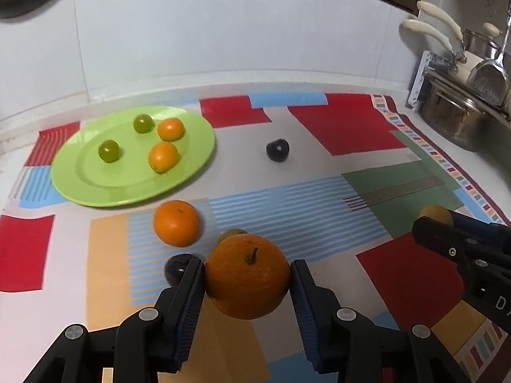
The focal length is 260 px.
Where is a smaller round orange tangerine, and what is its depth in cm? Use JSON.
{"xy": [177, 223], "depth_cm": 20.3}
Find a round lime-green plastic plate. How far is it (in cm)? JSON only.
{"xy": [90, 176], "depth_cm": 27.4}
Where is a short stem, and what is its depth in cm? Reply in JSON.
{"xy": [252, 257], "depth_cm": 10.1}
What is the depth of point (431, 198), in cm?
29.6
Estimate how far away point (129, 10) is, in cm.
28.0
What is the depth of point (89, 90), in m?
0.345
